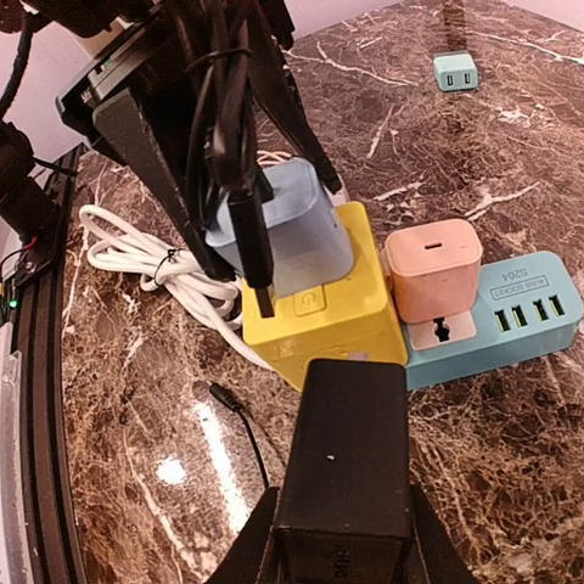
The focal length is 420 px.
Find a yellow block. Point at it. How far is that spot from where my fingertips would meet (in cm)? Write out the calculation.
Where the fingertips would meet: pixel (341, 505), depth ≈ 9.4 cm
Yellow block: pixel (344, 319), depth ≈ 15.5 cm
Forward = object depth − fingertip depth = 15.5 − 9.4 = 6.1 cm
Right of the fingertips ≈ 0.1 cm
Down from the fingertips ≈ -4.2 cm
Distance = √(forward² + right² + down²) = √(6.1² + 0.1² + (-4.2)²) = 7.4 cm
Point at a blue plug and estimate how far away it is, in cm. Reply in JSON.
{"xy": [455, 67], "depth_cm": 36.4}
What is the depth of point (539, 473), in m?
0.18
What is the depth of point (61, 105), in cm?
13.0
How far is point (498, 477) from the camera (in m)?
0.19
